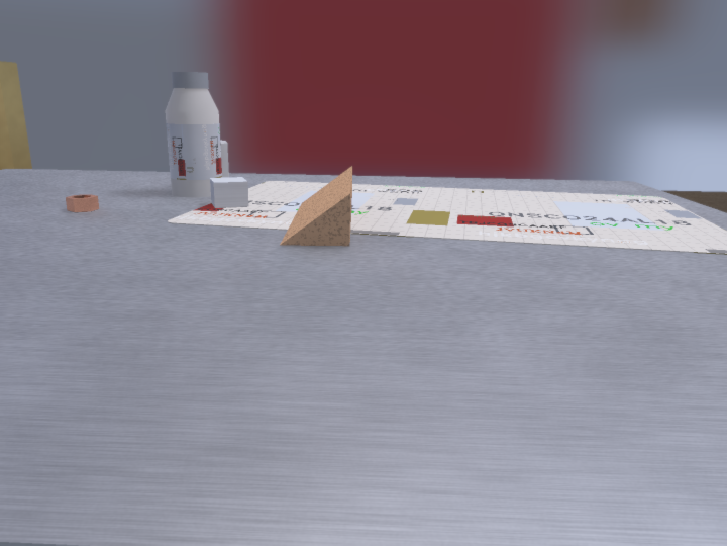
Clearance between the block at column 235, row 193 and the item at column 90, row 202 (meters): 0.08
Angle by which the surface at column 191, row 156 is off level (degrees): 90
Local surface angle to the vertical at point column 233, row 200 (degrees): 0
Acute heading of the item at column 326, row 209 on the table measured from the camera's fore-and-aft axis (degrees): 1
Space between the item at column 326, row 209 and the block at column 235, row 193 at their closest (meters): 0.04
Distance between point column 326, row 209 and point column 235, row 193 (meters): 0.14
